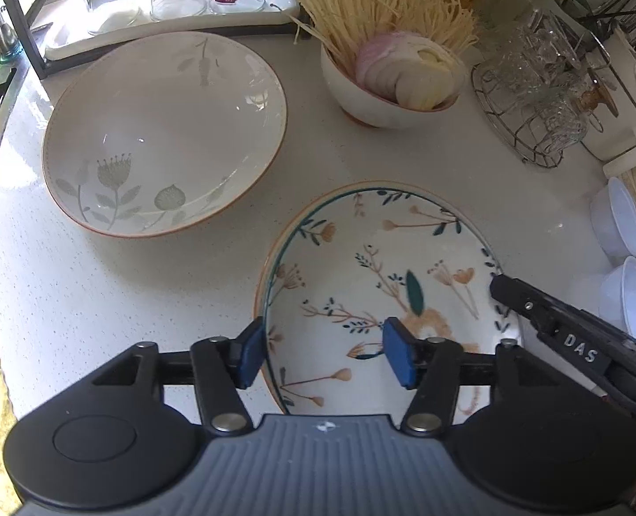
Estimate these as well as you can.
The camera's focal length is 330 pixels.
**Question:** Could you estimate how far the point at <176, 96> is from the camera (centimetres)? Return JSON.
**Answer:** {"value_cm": 23.3}

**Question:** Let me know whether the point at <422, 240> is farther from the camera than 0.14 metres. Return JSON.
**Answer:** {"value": true}

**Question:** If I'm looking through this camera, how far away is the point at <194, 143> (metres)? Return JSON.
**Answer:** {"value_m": 0.227}

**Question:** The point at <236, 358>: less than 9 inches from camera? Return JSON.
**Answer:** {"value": true}

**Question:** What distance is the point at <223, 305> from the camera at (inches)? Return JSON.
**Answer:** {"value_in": 8.1}

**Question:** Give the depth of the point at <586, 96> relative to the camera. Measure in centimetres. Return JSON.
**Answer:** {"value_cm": 21.6}

